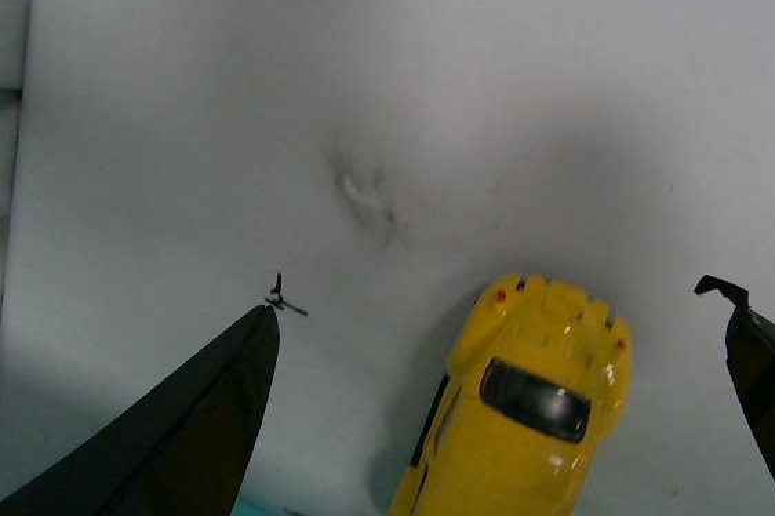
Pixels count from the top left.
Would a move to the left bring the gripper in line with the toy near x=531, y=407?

nope

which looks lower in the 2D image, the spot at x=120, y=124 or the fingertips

the fingertips

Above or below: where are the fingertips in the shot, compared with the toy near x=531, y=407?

above

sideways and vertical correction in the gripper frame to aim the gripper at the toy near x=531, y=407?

right by 1.2 cm and down by 3.5 cm

